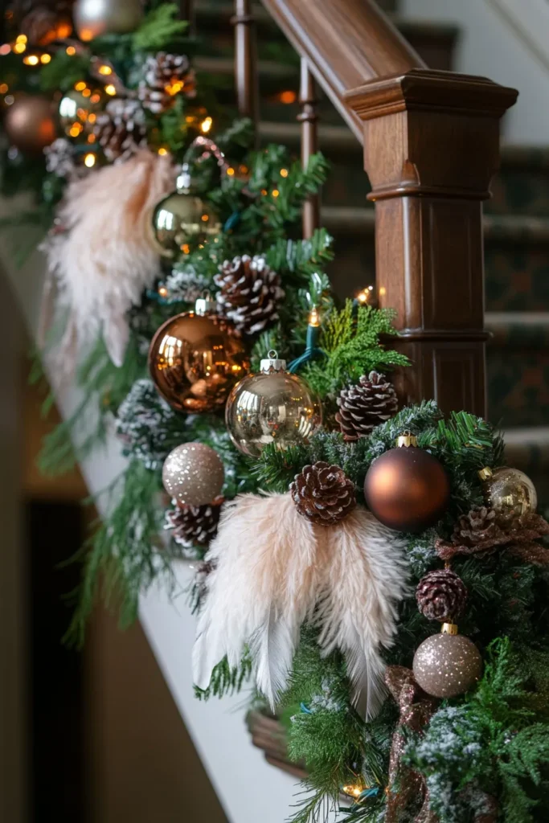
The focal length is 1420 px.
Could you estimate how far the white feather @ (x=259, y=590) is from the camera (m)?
1.1 m
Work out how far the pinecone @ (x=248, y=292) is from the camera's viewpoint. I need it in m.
1.3 m
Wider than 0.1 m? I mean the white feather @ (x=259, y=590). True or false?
false
